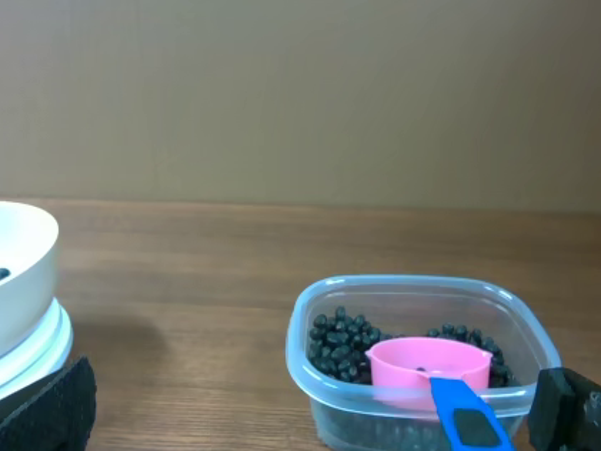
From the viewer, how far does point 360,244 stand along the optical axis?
537 millimetres

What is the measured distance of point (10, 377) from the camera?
12.17 inches

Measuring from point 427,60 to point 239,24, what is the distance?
0.227m

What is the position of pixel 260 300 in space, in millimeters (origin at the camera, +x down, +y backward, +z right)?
(70, -438, -37)

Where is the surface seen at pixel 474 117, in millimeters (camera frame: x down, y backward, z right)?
(-136, -572, 220)

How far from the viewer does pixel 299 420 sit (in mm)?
316

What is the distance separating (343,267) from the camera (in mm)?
491

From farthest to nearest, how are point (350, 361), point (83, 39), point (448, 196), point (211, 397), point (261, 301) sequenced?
point (448, 196), point (83, 39), point (261, 301), point (211, 397), point (350, 361)

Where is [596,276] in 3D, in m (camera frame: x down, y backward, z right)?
(0.054, -0.480, 0.317)

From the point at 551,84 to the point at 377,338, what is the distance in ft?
1.382

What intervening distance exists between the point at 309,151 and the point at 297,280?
20.4cm

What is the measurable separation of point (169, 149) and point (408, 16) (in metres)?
0.341

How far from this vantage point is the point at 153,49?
0.559 metres

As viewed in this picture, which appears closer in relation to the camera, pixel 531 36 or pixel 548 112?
pixel 531 36

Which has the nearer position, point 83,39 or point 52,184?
point 83,39

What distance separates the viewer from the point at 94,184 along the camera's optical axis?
2.112ft

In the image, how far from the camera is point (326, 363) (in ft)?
0.963

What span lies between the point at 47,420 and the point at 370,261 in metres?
0.439

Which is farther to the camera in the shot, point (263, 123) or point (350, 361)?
point (263, 123)

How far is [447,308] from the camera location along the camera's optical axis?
33.6 centimetres

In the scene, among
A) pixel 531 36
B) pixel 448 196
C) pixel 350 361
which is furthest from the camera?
pixel 448 196

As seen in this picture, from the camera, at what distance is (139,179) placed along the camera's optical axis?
63.6cm

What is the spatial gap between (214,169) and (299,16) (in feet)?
0.724
